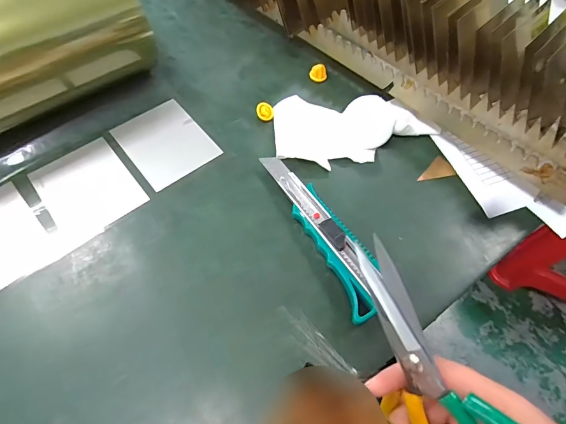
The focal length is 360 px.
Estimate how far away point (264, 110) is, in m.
0.402
